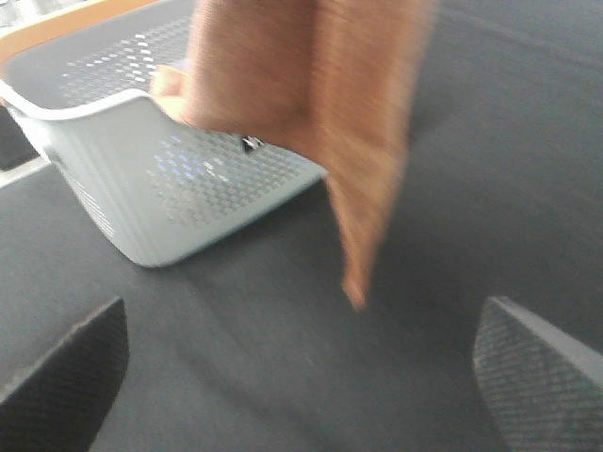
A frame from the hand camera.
Question: Checking: how far is the point at <310, 273> from my camera right now in inches?
Answer: 14.4in

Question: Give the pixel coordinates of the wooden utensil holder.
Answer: The camera can't see the wooden utensil holder from here.

Question: Give me the depth of the point at <47, 298>. (Unit: inches)
Answer: 15.0in

Question: Please report the distance between the lens and the basket at <188, 188>. (Unit: inches)
Answer: 14.0in

